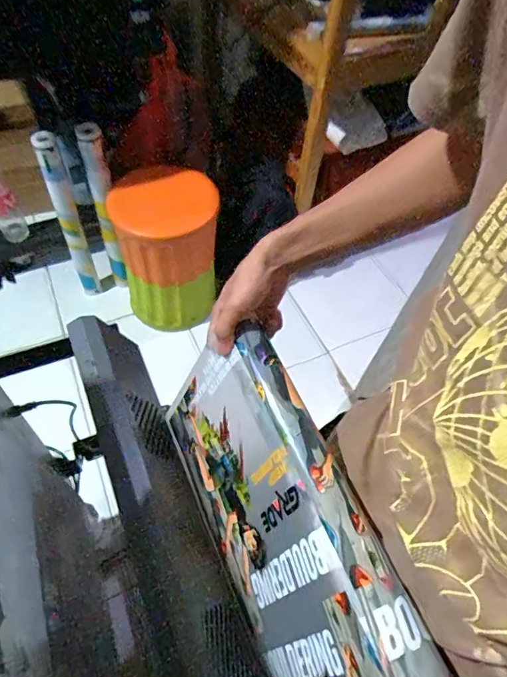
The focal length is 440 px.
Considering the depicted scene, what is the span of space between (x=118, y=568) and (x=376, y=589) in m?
0.312

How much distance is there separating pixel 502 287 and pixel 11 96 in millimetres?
1878

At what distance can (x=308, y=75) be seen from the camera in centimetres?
114.3

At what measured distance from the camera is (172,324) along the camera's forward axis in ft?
4.688

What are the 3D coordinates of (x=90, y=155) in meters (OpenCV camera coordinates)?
(-0.444, -0.501, 1.170)

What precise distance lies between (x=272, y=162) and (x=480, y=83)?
1.107 metres

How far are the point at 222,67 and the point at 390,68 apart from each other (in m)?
0.456

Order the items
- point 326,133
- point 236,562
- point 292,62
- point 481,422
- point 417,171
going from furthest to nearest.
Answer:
point 326,133
point 292,62
point 236,562
point 417,171
point 481,422

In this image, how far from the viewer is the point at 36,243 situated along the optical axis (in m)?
1.481

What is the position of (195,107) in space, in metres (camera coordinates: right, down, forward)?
(-0.158, -0.625, 1.172)

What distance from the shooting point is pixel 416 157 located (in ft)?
1.417

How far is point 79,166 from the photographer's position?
1189 mm

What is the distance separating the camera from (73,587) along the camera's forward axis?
501mm

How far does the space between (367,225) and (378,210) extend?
0.72 inches

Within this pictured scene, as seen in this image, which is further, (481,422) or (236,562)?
(236,562)

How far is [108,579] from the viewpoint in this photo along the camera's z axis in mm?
521

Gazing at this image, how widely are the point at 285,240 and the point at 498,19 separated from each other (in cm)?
25.5

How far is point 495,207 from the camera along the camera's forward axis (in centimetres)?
24.0

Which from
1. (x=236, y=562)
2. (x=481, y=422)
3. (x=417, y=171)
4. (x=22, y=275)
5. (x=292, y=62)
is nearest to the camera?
(x=481, y=422)

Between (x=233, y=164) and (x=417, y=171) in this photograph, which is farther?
(x=233, y=164)

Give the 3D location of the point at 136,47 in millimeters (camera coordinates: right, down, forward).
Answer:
(-262, -651, 957)

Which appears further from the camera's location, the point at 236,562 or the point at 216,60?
the point at 216,60

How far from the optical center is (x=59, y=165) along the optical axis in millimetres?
1127
